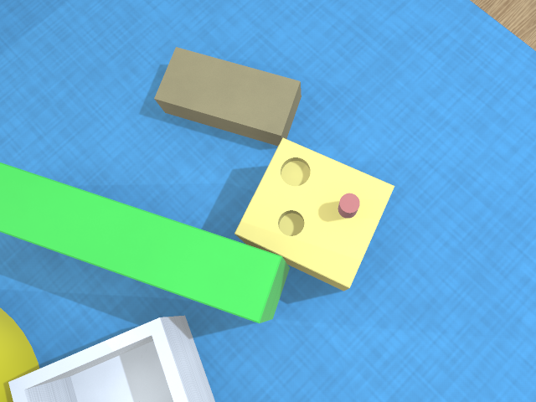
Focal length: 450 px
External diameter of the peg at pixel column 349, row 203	0.5 inches
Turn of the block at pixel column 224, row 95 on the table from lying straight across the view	19°
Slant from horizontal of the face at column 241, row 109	0°
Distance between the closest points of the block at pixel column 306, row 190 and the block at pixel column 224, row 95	0.5 inches
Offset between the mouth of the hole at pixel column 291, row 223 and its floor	0.4 inches
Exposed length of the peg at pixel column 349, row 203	0.7 inches
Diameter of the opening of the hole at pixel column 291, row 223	0.7 inches
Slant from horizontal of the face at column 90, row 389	0°
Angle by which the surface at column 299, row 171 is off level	0°
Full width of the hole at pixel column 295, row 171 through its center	0.8 inches
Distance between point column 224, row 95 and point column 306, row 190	4.3 inches
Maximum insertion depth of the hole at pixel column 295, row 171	0.3 inches
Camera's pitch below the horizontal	76°
